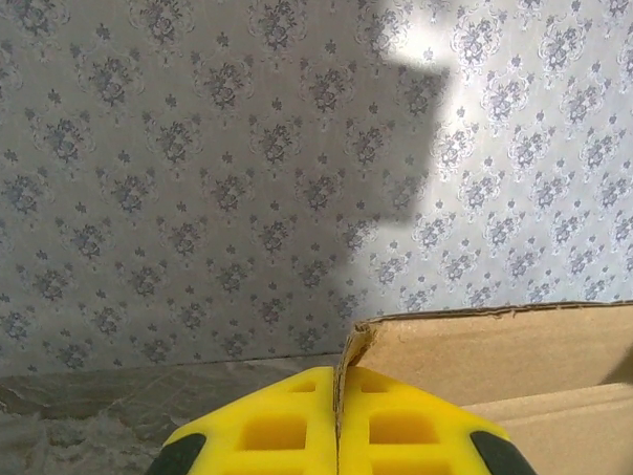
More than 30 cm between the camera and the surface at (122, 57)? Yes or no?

yes

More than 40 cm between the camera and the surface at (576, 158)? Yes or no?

yes

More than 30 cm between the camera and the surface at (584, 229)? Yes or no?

yes

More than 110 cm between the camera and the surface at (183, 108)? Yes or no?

no

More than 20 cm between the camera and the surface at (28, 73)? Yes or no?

yes

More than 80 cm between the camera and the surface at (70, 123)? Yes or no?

no

